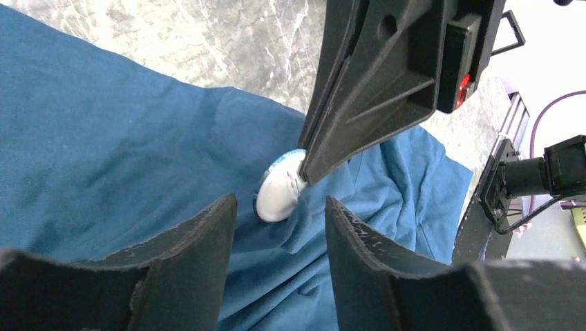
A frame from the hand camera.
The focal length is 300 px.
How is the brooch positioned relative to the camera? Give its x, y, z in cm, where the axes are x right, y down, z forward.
[-0.6, 1.4, 14.9]

